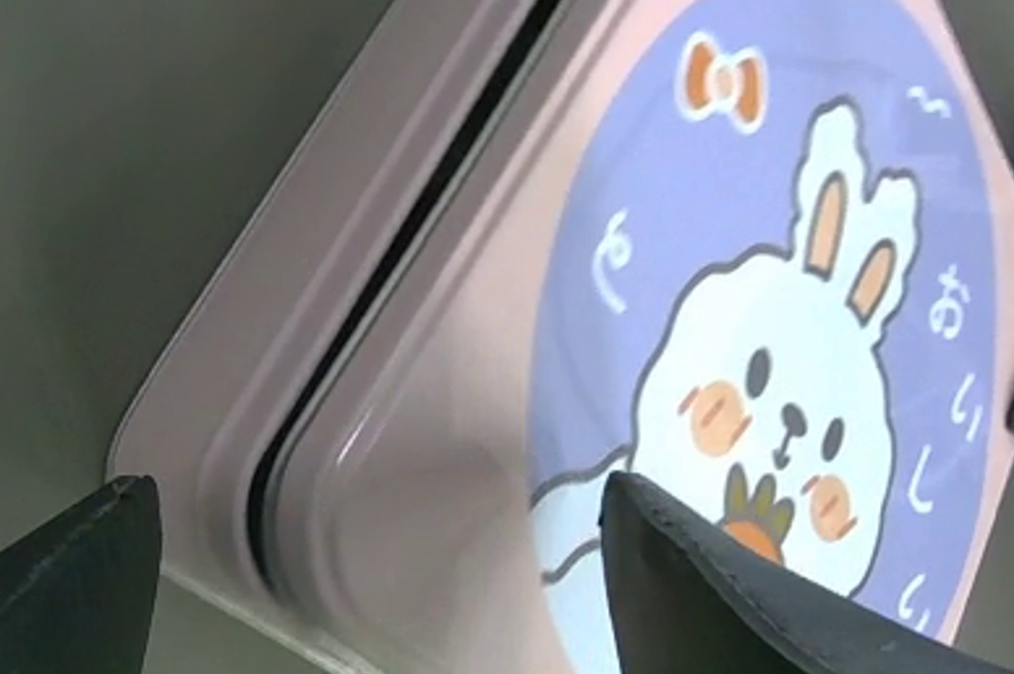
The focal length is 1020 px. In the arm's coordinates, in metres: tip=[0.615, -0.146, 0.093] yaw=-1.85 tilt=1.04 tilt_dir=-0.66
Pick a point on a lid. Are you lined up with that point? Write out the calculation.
Lid: at (733, 236)
Going straight down, the gripper lands at: (377, 501)
Gap right in the picture ≈ 0.066 m
Gap up in the picture ≈ 0.044 m
Picture right, in the arm's axes = (cos(yaw), sin(yaw)) = (cos(-1.85), sin(-1.85)) = (-0.276, -0.961)
Picture up, in the arm's axes = (-sin(yaw), cos(yaw)) = (0.961, -0.276)
Move = gap right · picture right + gap up · picture up = 0.066 · (-0.276, -0.961) + 0.044 · (0.961, -0.276) = (0.024, -0.076) m
Goal = tip + move = (0.615, -0.146) + (0.024, -0.076) = (0.639, -0.222) m
Distance to move = √(0.024² + (-0.076)²) = 0.080 m
Lined up (within 0.02 m)? 0.080 ≥ 0.02, so no
